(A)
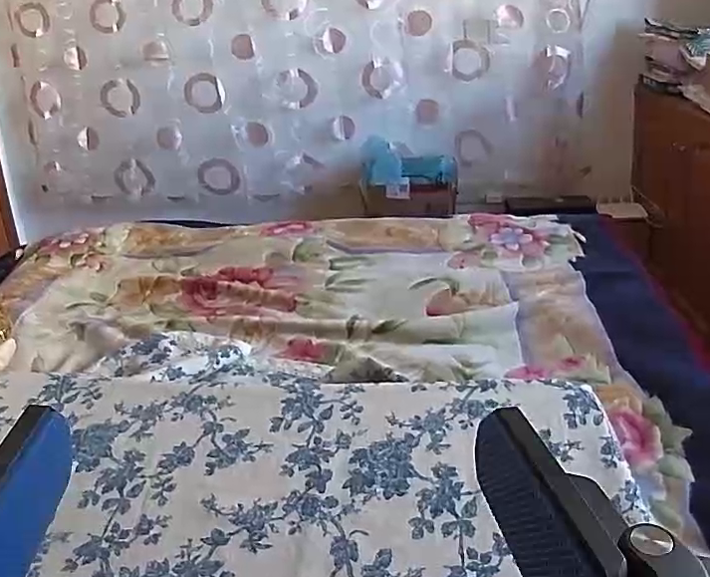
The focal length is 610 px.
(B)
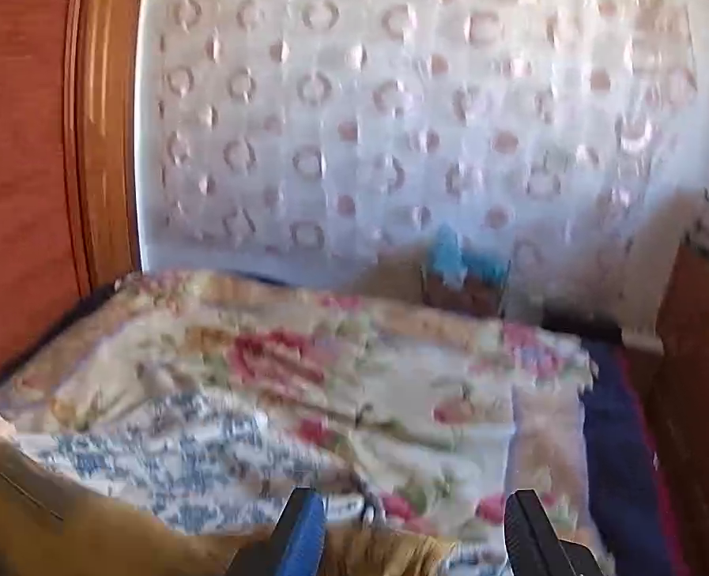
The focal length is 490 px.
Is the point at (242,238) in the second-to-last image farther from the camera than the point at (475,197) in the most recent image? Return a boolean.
False
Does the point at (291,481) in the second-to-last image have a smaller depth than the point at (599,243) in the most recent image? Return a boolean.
True
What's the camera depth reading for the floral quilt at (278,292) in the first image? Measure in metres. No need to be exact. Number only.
1.3
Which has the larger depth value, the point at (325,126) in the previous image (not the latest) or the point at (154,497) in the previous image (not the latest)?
point at (325,126) in the previous image (not the latest)
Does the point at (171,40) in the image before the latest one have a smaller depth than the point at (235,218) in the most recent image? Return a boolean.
True
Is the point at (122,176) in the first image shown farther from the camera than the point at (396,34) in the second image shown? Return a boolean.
True
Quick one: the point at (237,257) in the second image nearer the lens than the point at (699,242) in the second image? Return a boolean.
False
